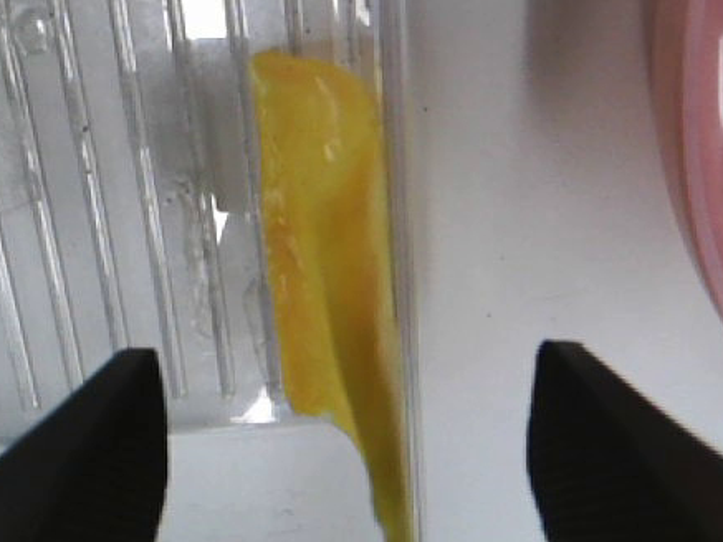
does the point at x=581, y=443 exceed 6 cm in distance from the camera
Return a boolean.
true
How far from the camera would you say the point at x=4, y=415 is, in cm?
18.7 cm
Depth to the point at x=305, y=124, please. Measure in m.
0.145 m
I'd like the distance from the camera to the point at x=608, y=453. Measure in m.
0.095 m
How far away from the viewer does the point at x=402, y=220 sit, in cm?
17.3 cm
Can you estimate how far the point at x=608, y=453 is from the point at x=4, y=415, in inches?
5.6 in
